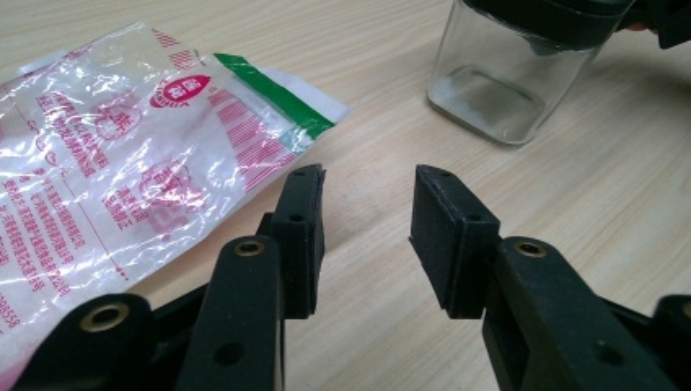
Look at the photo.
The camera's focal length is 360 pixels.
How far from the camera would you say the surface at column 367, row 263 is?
I'd estimate 16.1 cm.
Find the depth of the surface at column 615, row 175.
It's roughly 20.6 cm from the lens.
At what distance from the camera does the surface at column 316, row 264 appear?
It's 8.7 cm away.
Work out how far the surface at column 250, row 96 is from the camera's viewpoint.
About 16.2 cm.
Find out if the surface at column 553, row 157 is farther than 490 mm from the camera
no
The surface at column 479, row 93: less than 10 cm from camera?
no
